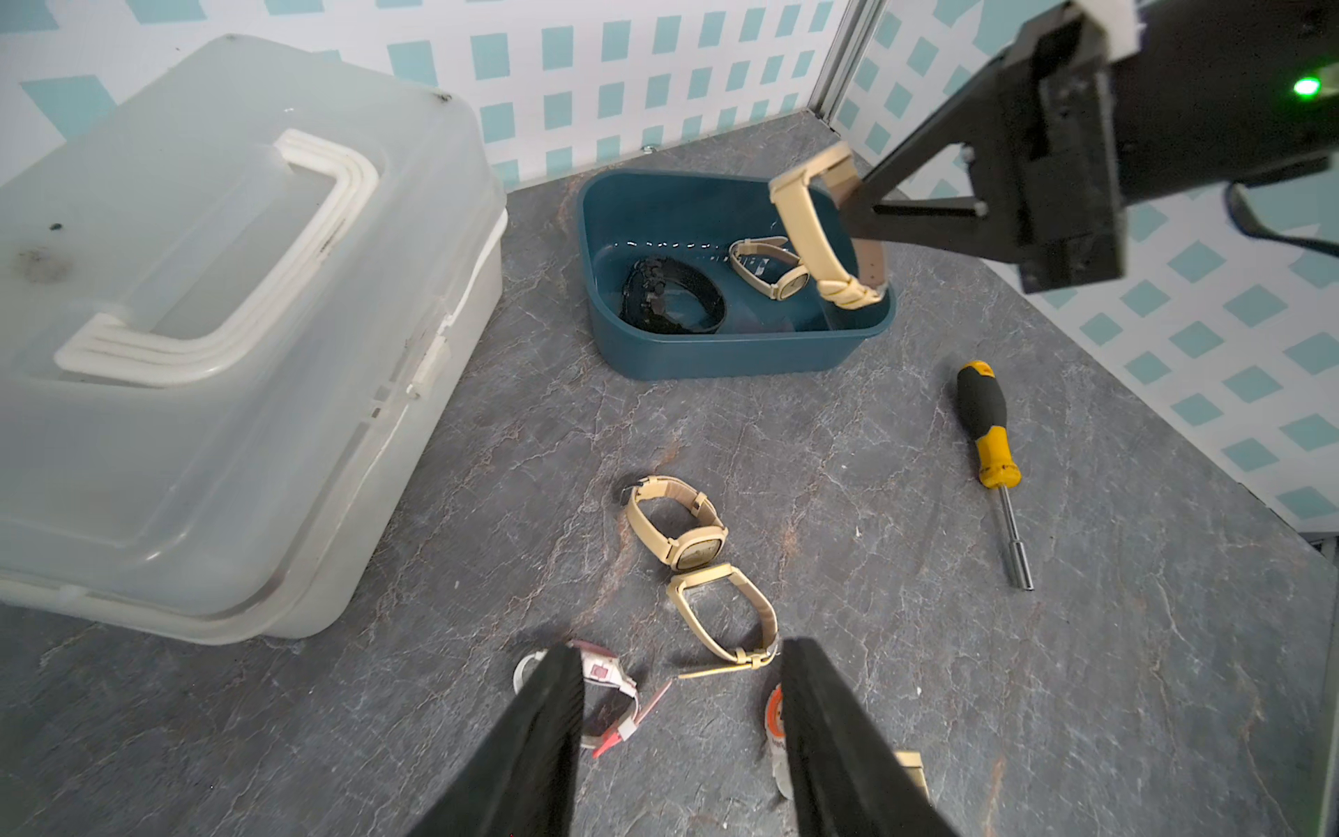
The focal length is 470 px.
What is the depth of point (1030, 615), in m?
0.334
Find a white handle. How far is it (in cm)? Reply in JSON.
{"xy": [137, 347], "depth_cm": 16.2}
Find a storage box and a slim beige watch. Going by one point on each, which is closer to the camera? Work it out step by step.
Storage box: pixel (253, 259), depth ~ 19.4 cm
Slim beige watch: pixel (769, 248), depth ~ 43.0 cm
Depths: 19.4 < 43.0
Answer: storage box
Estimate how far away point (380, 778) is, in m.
0.217
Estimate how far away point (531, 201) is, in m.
0.431
